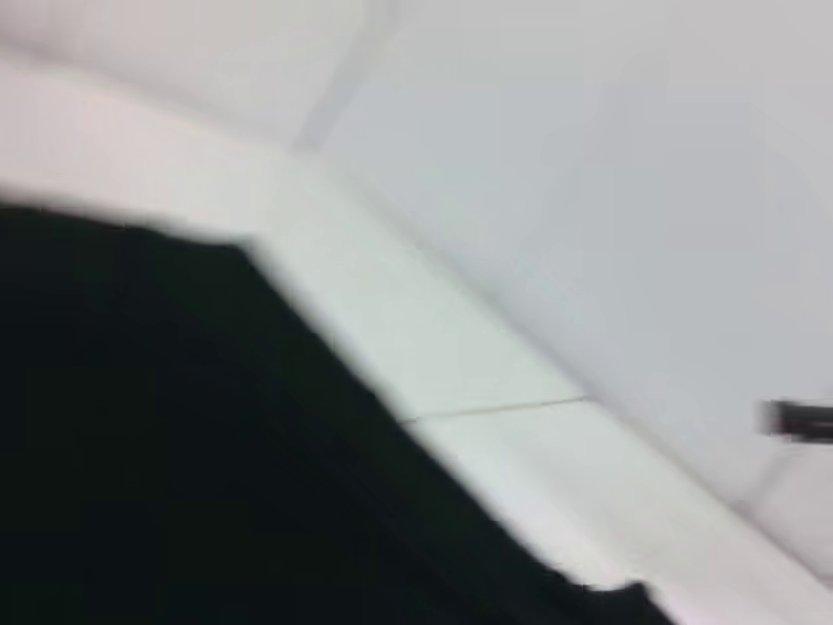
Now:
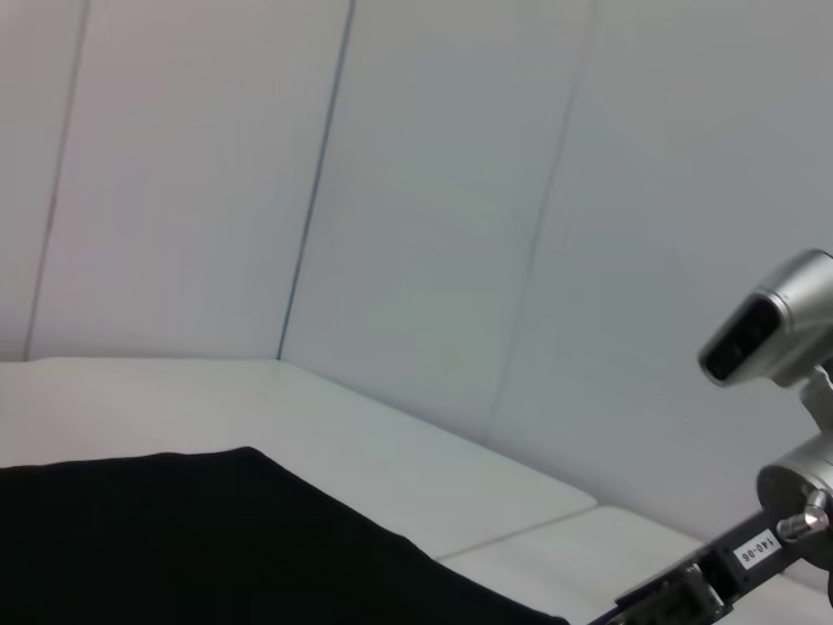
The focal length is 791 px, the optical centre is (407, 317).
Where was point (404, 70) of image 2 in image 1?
out of view
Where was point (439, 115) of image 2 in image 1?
out of view
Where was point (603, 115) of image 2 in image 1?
out of view
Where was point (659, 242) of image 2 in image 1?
[792, 148]
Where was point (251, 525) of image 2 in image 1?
[265, 319]
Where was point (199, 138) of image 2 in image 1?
out of view
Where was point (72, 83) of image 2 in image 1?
out of view
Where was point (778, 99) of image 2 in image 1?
out of view
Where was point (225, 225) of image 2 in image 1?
out of view
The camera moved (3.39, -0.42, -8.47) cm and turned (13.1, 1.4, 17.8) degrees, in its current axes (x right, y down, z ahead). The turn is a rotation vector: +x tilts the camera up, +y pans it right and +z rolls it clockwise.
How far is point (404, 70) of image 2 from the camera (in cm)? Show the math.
Same point in image 1: out of view, so can't triangulate
Depth ~ 117.2 cm
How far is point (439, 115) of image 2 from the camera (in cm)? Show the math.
Same point in image 1: out of view, so can't triangulate
Depth ~ 114.0 cm
